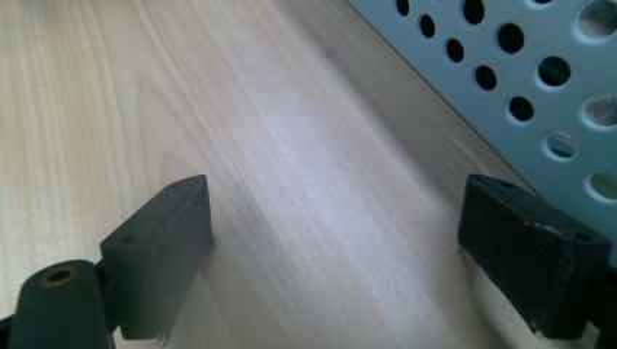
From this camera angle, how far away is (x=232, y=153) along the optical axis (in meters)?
0.119

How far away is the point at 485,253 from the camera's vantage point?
0.078m

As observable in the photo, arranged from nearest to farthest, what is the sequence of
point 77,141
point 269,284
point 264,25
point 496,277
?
1. point 496,277
2. point 269,284
3. point 77,141
4. point 264,25

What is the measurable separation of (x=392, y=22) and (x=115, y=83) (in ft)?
0.406

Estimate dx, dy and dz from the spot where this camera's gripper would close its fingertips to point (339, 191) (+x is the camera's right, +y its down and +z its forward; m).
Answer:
(0.002, -0.001, -0.001)

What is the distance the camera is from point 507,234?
7.1 cm

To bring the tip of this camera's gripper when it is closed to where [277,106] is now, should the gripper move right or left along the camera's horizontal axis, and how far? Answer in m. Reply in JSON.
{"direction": "left", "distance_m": 0.021}

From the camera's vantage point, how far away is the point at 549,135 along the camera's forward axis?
93 mm

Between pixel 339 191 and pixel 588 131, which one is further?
pixel 339 191

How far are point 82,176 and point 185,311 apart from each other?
66 millimetres

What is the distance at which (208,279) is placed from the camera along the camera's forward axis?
9.7 cm

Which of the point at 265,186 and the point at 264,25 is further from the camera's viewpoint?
the point at 264,25

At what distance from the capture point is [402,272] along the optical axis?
97 mm

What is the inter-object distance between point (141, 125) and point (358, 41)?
10.2 centimetres

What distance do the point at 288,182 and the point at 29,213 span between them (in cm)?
9.1

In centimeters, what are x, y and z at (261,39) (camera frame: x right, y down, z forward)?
(-2.2, -6.4, 15.0)

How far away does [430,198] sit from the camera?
0.109m

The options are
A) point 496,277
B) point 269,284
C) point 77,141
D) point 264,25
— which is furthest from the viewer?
point 264,25

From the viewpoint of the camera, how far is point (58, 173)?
117mm

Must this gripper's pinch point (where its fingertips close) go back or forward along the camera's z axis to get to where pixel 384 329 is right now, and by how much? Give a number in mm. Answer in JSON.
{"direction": "back", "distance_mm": 23}

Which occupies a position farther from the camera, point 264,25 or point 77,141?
point 264,25

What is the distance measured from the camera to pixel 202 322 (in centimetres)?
9.1

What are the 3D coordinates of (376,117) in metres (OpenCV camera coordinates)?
(0.027, -0.023, 0.126)

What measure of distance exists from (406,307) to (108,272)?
7.7 cm

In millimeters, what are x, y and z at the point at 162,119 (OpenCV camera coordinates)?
(-59, -22, 128)

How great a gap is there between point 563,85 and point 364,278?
7.5cm

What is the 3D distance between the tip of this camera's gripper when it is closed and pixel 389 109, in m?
0.043
